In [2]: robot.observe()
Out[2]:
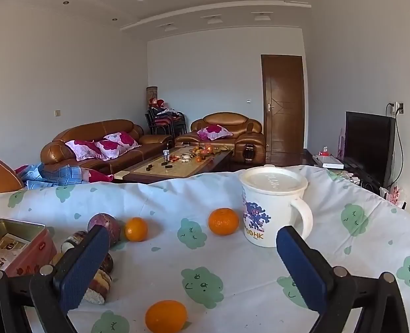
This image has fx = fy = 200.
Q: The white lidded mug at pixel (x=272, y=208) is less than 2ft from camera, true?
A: Yes.
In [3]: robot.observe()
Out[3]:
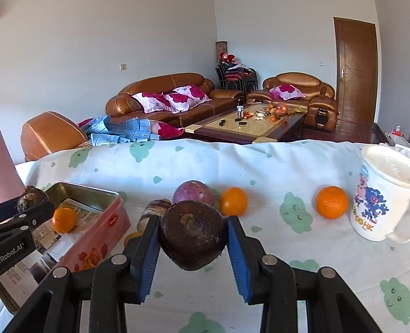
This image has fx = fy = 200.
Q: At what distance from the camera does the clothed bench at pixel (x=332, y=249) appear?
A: It's roughly 0.6ft from the lens.
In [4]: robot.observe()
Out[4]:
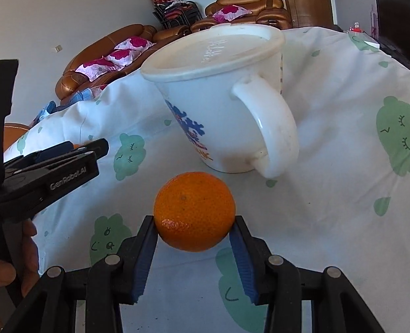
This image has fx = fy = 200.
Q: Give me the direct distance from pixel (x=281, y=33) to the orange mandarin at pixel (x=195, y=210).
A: My estimate is 0.4ft.
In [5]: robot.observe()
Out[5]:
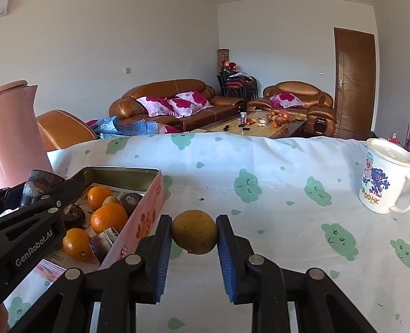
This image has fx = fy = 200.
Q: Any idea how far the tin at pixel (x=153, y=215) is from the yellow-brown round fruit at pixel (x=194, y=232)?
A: Estimated: 0.6ft.
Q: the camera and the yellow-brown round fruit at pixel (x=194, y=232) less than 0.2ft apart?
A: No.
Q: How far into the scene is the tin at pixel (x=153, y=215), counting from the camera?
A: 0.8ft, roughly.
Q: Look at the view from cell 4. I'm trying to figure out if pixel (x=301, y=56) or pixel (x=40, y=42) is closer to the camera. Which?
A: Pixel (x=301, y=56) is nearer.
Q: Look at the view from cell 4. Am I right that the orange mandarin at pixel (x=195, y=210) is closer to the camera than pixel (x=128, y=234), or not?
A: Yes.
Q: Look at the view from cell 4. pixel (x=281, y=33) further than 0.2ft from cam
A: Yes.
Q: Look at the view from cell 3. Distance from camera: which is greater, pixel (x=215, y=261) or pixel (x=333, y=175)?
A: Pixel (x=333, y=175).
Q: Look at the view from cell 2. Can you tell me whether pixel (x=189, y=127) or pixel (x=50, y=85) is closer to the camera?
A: That's pixel (x=50, y=85).
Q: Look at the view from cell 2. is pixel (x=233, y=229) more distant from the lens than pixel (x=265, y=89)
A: No.
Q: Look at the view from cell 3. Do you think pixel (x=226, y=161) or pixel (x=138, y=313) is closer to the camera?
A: I'd say pixel (x=138, y=313).
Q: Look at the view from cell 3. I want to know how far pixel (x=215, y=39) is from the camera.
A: About 13.0ft from the camera.
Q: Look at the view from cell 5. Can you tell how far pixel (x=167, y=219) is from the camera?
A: It's 0.4ft away.
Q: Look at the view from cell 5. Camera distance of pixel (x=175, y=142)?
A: 1.2ft from the camera.
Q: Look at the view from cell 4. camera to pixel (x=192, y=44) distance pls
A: Somewhere near 0.5ft.
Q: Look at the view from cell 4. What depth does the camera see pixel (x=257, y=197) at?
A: 0.5ft.
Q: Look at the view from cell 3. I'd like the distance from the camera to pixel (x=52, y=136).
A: Roughly 3.3ft from the viewpoint.
